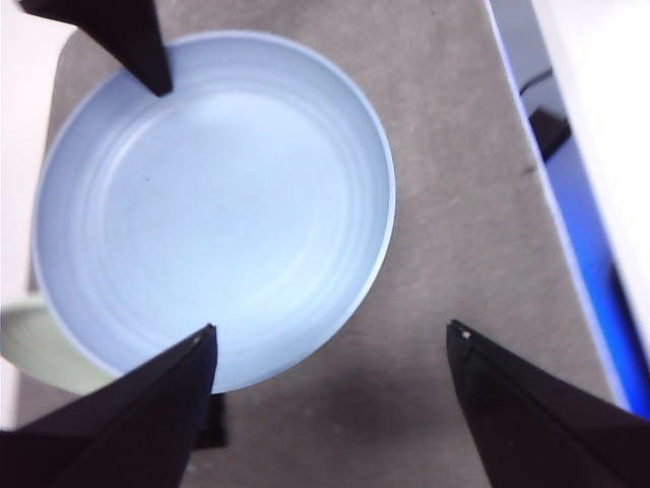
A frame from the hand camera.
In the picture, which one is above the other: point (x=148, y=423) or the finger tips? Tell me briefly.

The finger tips appear above point (x=148, y=423) in the picture.

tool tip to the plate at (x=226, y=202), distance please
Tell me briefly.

The plate at (x=226, y=202) is 14.9cm away.

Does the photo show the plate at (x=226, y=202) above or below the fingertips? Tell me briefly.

In the photo, the plate at (x=226, y=202) is above the fingertips.

